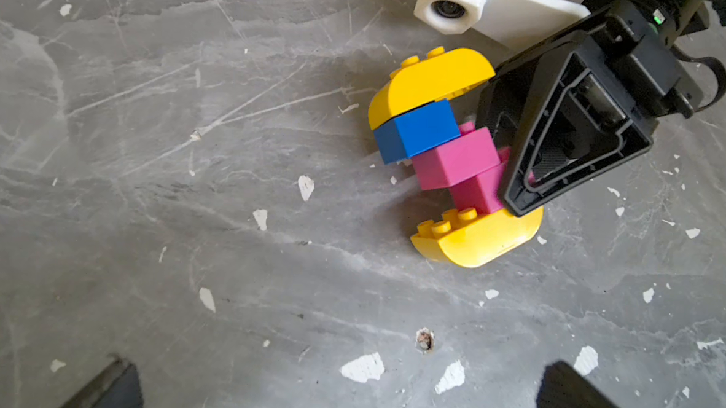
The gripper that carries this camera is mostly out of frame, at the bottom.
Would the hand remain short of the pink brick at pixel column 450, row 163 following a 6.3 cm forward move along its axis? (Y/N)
Y.
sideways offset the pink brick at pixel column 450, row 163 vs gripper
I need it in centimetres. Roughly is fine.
6 cm right.
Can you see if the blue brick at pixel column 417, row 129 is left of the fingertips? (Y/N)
N.
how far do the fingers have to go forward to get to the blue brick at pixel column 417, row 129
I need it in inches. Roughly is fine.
I'd say 5 in.
